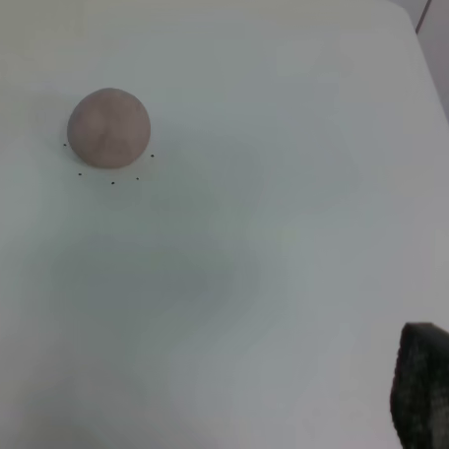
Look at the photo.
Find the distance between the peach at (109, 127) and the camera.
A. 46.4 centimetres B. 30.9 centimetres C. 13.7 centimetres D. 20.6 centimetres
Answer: A. 46.4 centimetres
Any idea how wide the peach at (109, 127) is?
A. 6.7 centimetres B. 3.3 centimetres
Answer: A. 6.7 centimetres
